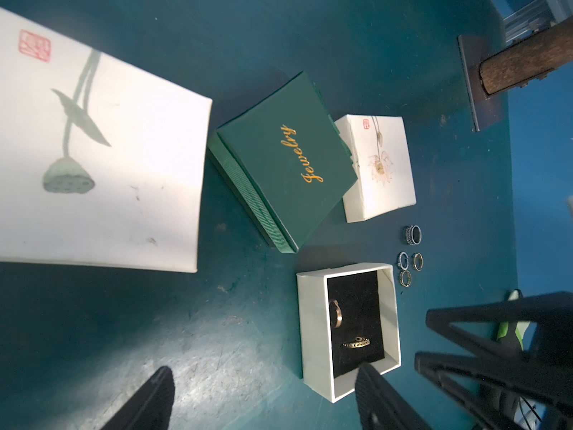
Q1. camera to point (404,161) longer than camera to point (261,60)?
A1. yep

Q2. What's the range from the camera to point (292,83)?
A2. approximately 6.4 inches

Q3. What is the true 3D distance from point (339,150) to point (69,411)?
A3. approximately 8.4 inches

Q4. Judging from the image, how far is point (480,45) from point (292,83)?
A4. approximately 18.7 inches

Q5. What distance is point (480,45) from the camera at?
A5. approximately 17.9 inches

